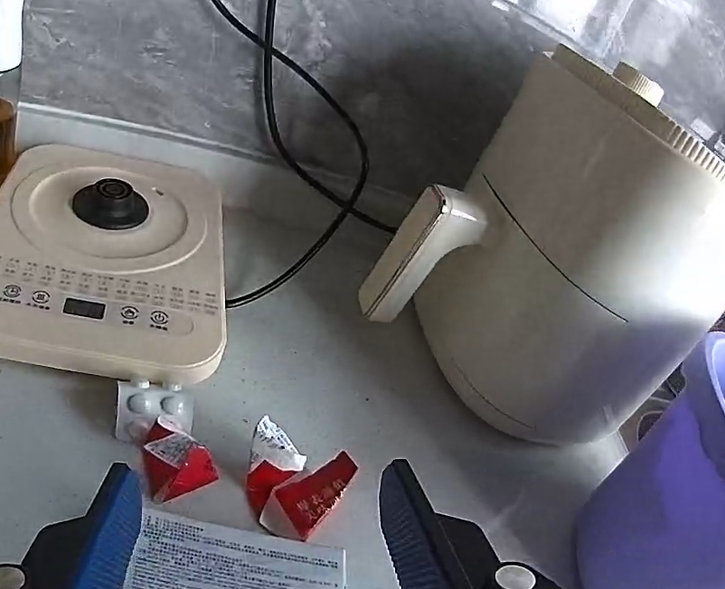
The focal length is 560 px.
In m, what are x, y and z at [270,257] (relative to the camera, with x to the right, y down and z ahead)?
(-0.075, -0.031, 0.454)

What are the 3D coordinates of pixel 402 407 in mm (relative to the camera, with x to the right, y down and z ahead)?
(30, 79, 389)

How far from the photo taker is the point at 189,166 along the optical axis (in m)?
0.45

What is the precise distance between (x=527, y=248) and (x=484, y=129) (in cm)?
19.3

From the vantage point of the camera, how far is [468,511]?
34.2 cm

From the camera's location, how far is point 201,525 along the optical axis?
23.3 cm

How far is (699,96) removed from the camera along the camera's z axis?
0.51 m

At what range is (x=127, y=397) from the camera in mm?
269

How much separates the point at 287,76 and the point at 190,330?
24.0 cm

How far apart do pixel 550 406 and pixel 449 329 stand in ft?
0.31

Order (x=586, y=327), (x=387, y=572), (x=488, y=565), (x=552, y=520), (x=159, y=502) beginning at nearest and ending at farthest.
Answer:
1. (x=488, y=565)
2. (x=159, y=502)
3. (x=387, y=572)
4. (x=586, y=327)
5. (x=552, y=520)

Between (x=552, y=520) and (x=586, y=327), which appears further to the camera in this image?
(x=552, y=520)

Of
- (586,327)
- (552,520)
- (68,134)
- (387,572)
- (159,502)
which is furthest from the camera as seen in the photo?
(68,134)

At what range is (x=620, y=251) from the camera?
12.46 inches

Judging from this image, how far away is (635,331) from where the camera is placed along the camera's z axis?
34.2 cm

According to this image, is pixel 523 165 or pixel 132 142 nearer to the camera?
pixel 523 165

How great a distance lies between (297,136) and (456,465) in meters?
0.30

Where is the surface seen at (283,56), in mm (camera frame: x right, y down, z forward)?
(-54, -184, 399)

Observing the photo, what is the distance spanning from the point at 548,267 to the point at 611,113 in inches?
4.22

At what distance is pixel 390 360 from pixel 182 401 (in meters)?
0.18

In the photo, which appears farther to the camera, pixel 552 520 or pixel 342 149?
pixel 342 149

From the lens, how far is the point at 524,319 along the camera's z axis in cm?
36.5

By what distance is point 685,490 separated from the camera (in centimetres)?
26.7
